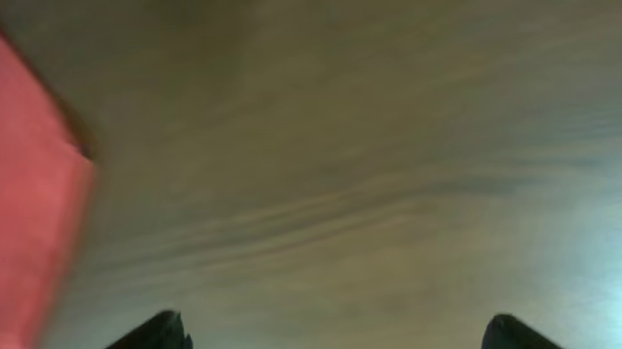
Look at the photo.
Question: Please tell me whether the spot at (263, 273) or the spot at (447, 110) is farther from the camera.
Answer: the spot at (263, 273)

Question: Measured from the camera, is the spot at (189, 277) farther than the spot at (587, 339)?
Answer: yes

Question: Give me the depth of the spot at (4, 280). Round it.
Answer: approx. 35 cm

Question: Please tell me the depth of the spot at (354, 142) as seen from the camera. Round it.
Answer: approx. 26 cm

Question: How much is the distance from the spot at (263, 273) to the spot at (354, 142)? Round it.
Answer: approx. 10 cm

